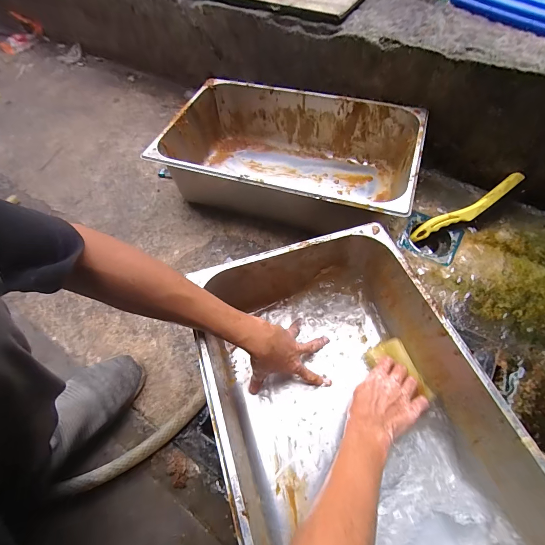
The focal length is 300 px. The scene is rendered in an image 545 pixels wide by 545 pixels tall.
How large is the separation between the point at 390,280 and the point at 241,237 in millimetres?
332

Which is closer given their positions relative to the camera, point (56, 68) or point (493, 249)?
point (493, 249)

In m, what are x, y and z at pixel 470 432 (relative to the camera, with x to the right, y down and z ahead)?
(0.259, 0.208, 0.396)

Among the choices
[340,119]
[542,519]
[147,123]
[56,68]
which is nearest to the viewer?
[542,519]

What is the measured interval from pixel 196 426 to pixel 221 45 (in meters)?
0.886

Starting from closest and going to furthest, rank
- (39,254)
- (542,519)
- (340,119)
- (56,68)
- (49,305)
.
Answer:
1. (39,254)
2. (542,519)
3. (49,305)
4. (340,119)
5. (56,68)

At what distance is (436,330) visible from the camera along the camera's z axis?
409mm

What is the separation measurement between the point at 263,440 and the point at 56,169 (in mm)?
843

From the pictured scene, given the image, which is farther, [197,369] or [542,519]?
[197,369]

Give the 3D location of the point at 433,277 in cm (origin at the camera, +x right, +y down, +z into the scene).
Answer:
(31.6, 1.0, 59.8)

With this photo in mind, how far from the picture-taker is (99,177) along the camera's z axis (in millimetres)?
787

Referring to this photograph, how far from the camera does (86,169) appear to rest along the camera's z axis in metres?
0.797

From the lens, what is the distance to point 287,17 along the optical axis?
64.9 centimetres

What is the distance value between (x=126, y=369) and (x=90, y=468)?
0.143m

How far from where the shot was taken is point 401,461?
0.430 m

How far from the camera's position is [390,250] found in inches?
18.23

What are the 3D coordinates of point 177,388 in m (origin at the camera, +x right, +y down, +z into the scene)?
(-0.160, 0.196, 0.513)

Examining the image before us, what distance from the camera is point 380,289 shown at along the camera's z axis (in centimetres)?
50.5

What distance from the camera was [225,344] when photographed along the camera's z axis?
0.514m

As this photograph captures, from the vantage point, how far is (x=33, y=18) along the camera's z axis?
1082 mm

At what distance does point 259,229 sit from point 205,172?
17.5 centimetres

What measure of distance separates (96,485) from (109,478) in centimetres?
1.9

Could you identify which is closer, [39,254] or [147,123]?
[39,254]
